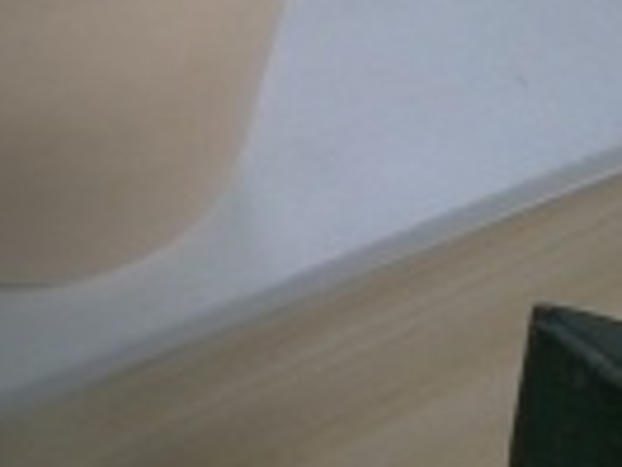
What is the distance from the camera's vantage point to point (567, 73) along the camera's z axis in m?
0.25

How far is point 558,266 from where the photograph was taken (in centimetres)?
23.6

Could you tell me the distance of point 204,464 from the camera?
7.08 inches

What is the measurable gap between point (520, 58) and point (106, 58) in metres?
0.14

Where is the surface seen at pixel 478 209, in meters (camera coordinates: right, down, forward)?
(0.032, -0.004, 0.223)

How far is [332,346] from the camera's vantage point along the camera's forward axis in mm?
205

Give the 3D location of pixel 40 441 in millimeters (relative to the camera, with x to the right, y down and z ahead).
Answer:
(-47, 36, 173)

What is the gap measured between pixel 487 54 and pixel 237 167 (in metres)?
0.07

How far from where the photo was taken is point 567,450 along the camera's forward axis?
98 mm

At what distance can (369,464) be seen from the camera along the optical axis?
191 millimetres

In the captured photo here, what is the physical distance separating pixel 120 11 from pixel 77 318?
62mm

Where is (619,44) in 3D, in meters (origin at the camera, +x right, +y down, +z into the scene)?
(0.068, -0.043, 0.266)

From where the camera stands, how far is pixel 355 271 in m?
0.21

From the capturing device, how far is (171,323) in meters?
0.18

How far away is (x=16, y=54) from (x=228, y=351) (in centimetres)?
8.3

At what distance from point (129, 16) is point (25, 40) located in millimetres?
14

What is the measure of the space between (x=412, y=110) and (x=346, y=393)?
0.217 feet

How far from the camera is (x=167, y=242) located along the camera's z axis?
0.620ft
